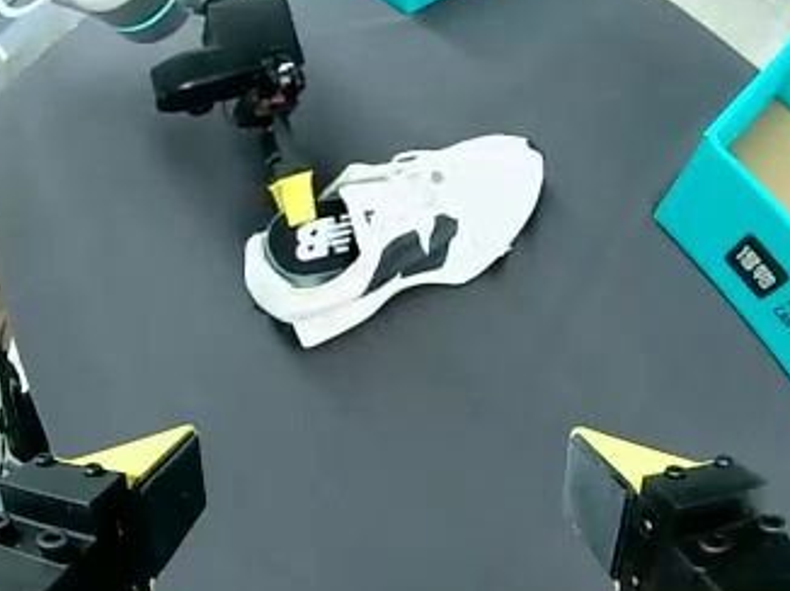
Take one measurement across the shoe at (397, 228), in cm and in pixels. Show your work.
Physical size ≈ 10.9 cm
Edge pixels: (370, 165), (420, 283)
Size in the image = √((420 - 370)² + (283 - 165)²) = 128 px
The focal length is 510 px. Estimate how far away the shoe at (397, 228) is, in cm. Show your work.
Distance from the camera = focal length × physical size / size in the image = 510 × 10.9 / 128 = 43.4 cm
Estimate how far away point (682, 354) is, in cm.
40.9
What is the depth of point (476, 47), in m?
0.585
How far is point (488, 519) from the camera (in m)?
0.379
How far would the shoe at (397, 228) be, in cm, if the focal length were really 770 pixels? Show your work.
Distance from the camera = focal length × physical size / size in the image = 770 × 10.9 / 128 = 65.6 cm
